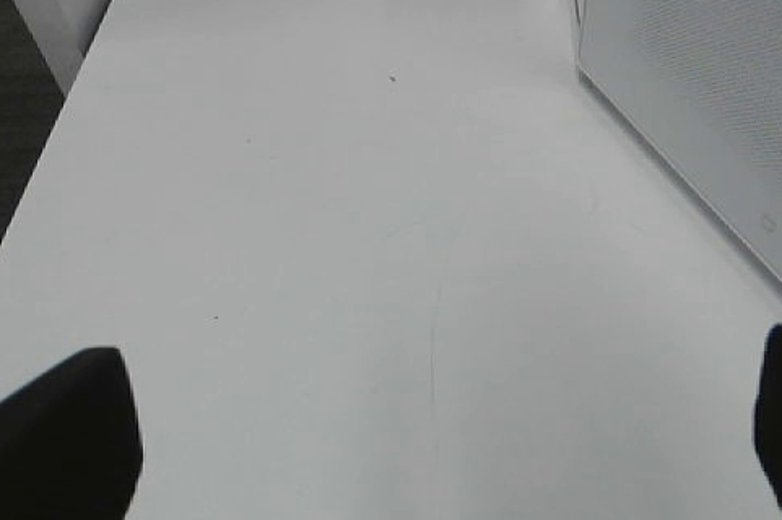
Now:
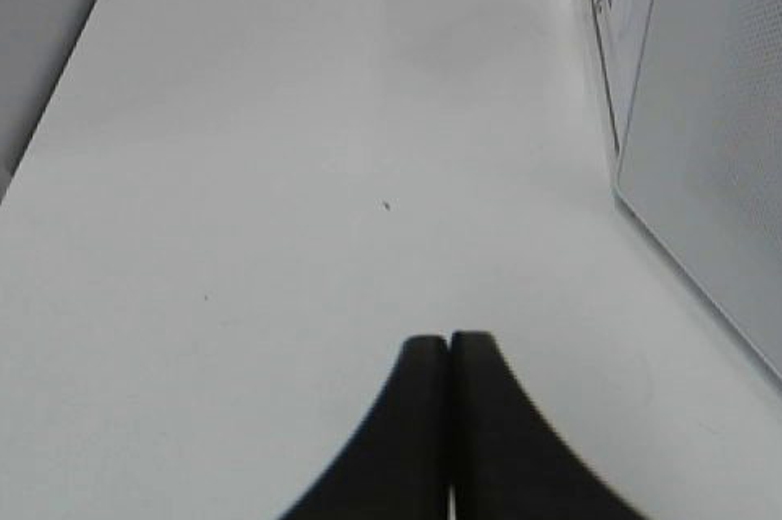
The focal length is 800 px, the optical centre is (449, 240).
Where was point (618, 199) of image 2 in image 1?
[579, 72]
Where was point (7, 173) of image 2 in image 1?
[80, 54]
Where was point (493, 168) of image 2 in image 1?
[479, 54]
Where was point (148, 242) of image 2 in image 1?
[200, 104]
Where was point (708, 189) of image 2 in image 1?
[642, 46]
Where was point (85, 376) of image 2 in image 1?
[156, 194]
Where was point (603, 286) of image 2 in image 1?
[564, 137]
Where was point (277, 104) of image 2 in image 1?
[301, 6]
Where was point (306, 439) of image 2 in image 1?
[331, 236]
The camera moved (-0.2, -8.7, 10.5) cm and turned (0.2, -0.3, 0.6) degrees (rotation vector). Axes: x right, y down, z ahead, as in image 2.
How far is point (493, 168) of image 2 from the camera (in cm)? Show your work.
Match in image 1: (479, 54)
Lens distortion: small
With the camera's turn undone = (479, 54) rotated by (-0.2, 0.3, -0.6) degrees = (481, 57)
Parallax in y = 57 - 168 = -111 px
Pixels from centre = 57 - 240 = -183 px
Depth = (focal length · move down - pixels from centre · move ahead) / parallax = (800 · (-8.7) - (-183) · 10.5) / (-111) = (-6960 - (-1921.5)) / (-111) = -5038.5 / (-111) = 45.4 cm
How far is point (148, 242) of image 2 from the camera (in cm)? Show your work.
Match in image 1: (200, 104)
Lens distortion: small
With the camera's turn undone = (200, 104) rotated by (-0.2, 0.3, -0.6) degrees = (203, 110)
Parallax in y = 110 - 242 = -132 px
Pixels from centre = 110 - 240 = -130 px
Depth = (focal length · move down - pixels from centre · move ahead) / parallax = (800 · (-8.7) - (-130) · 10.5) / (-132) = (-6960 - (-1365)) / (-132) = -5595 / (-132) = 42.4 cm
